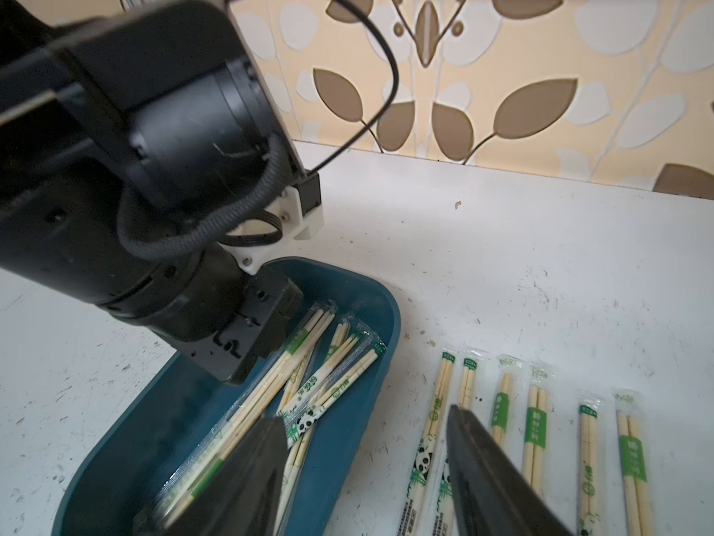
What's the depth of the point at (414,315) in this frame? 32.7 centimetres.
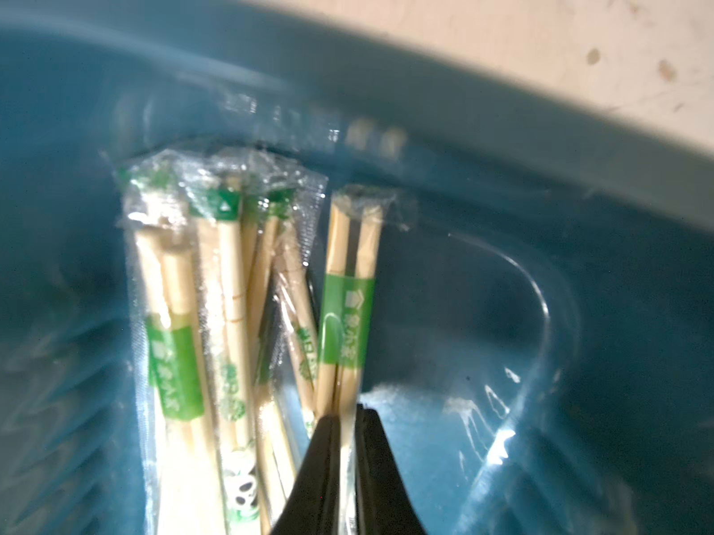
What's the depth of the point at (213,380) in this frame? 8.0 centimetres.
